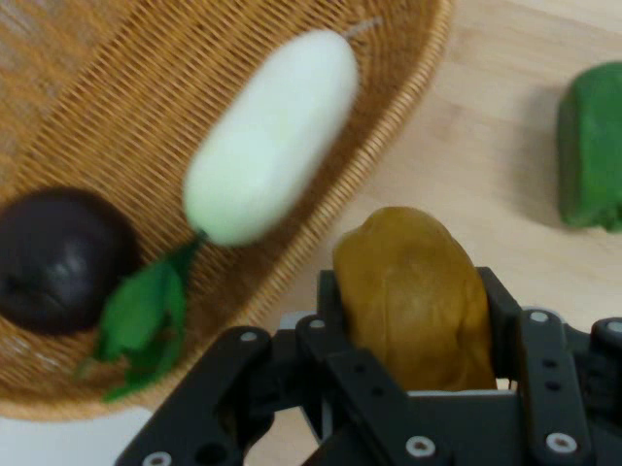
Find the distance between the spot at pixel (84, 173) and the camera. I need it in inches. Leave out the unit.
15

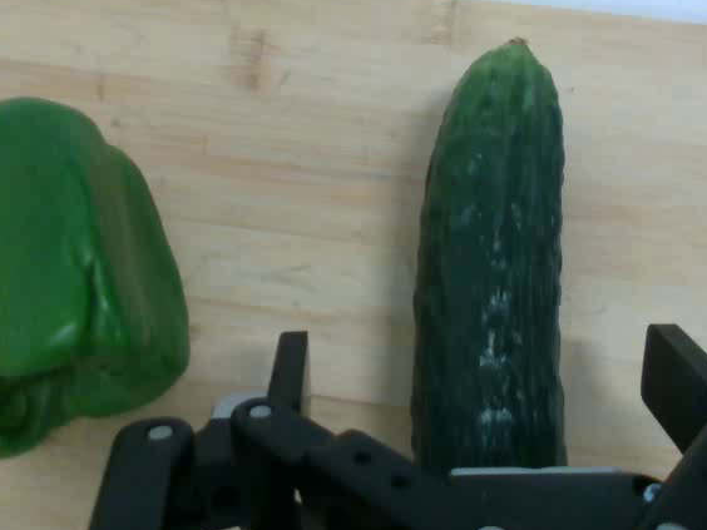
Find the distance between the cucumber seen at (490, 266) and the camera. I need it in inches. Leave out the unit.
8

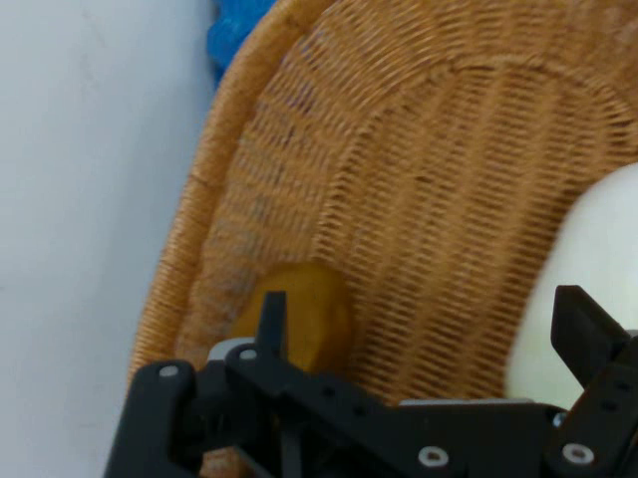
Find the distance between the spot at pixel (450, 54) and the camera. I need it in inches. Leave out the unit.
13

